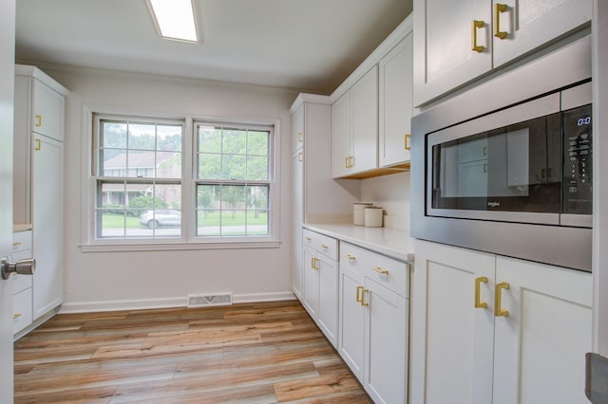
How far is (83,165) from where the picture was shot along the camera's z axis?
2.88 meters

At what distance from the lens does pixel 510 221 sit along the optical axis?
0.81 meters

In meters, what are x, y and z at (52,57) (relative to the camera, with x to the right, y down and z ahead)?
(-2.33, -1.34, 2.65)

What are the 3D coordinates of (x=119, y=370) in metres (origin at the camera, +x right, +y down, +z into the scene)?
(-1.25, 1.14, 1.93)

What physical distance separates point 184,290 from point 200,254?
415 millimetres

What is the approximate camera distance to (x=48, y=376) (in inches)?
73.4

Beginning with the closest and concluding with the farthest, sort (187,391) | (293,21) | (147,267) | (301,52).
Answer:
(187,391)
(293,21)
(301,52)
(147,267)

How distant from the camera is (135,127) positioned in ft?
10.1

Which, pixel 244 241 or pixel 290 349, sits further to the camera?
pixel 244 241

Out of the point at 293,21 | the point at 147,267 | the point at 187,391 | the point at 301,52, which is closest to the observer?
the point at 187,391

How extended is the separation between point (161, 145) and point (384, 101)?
95.6 inches

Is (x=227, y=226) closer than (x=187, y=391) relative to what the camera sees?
No

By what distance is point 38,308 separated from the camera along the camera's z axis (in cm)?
250

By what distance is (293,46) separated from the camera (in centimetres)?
243

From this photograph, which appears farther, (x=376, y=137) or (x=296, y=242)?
(x=296, y=242)

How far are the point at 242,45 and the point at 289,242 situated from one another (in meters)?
2.06

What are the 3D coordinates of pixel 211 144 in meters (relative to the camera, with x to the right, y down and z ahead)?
(-1.05, -0.65, 3.25)

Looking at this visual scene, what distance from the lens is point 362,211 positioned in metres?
2.66

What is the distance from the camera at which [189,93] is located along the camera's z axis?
3100 millimetres

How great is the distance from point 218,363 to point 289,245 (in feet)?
5.09

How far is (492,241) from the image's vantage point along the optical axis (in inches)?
33.8

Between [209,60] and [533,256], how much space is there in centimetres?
283

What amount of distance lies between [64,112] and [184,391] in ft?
9.29
